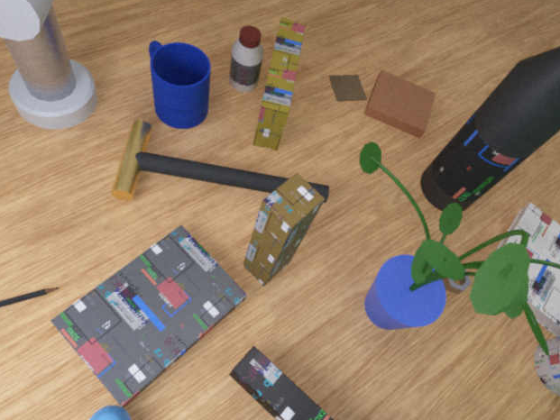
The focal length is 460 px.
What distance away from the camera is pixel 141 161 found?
61.0 cm

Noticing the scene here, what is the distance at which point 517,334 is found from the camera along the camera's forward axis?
24.31 inches

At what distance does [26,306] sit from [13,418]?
116mm

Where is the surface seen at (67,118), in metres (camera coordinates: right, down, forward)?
(-0.279, -0.120, 0.620)

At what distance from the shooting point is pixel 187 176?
62.1 cm

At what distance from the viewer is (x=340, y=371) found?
556 millimetres

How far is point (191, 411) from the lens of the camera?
1.673 feet

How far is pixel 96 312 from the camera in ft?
1.70

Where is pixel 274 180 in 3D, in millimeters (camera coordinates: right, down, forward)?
(-7, -40, 630)

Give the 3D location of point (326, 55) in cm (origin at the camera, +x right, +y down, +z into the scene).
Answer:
(8.0, -26.5, 78.8)

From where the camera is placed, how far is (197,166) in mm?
619

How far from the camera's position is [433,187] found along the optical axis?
668 mm

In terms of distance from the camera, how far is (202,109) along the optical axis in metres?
0.66
